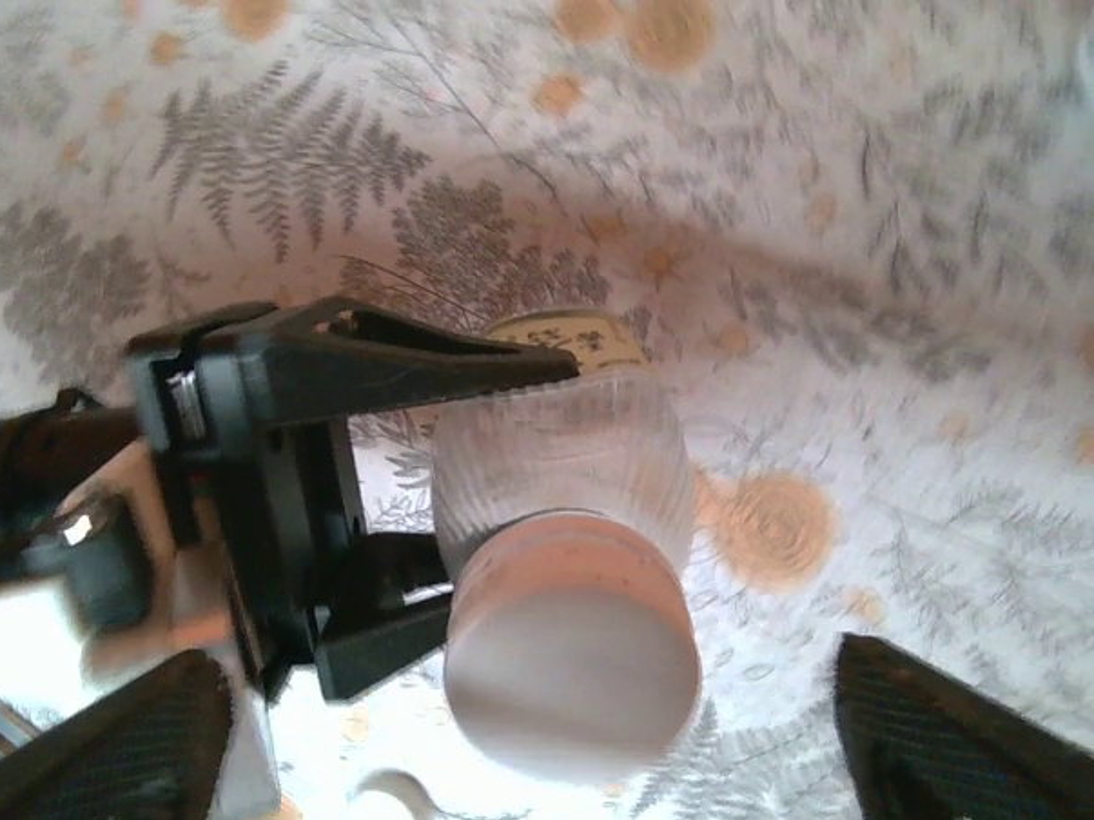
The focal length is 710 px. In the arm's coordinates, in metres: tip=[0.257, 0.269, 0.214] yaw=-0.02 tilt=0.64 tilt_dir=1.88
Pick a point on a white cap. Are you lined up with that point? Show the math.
White cap: pixel (390, 806)
Where the gripper would land if lowered vertically: (545, 666)
Offset right in the image ≈ -0.114 m
Offset up in the image ≈ -0.098 m
Image right, in the arm's axes = (cos(yaw), sin(yaw)) = (cos(-0.02), sin(-0.02)) = (1.000, -0.020)
Image up, in the arm's axes = (-sin(yaw), cos(yaw)) = (0.020, 1.000)
Move = offset right × image right + offset up × image up = -0.114 × (1.000, -0.020) + (-0.098) × (0.020, 1.000) = (-0.116, -0.096) m
Goal = tip + move = (0.257, 0.269) + (-0.116, -0.096) = (0.141, 0.173) m
Distance to move = √((-0.116)² + (-0.096)²) = 0.151 m
Lined up (within 0.02 m)? 0.151 ≥ 0.02, so no
